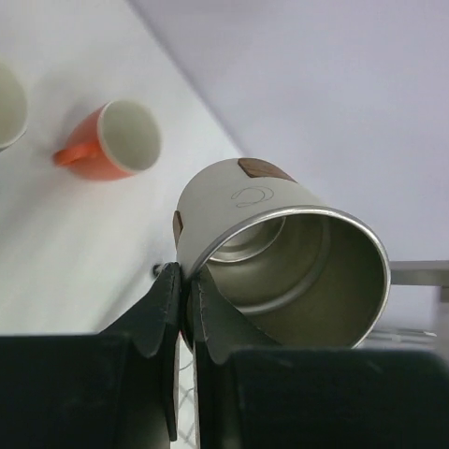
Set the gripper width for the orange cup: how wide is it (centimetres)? 7.1
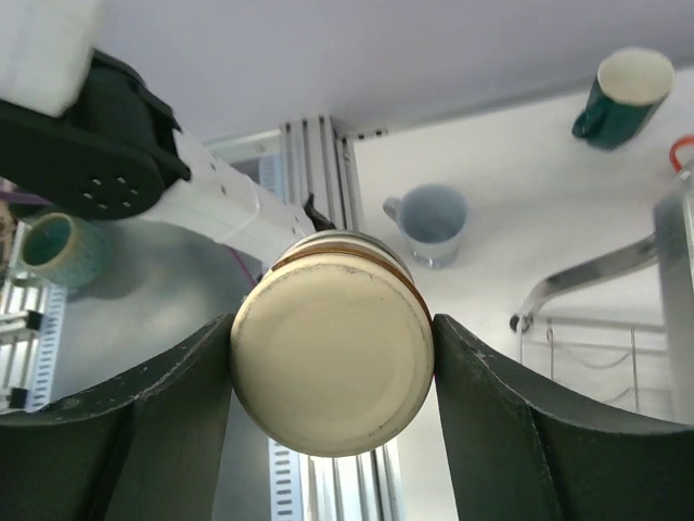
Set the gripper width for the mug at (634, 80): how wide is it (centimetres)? 7.9
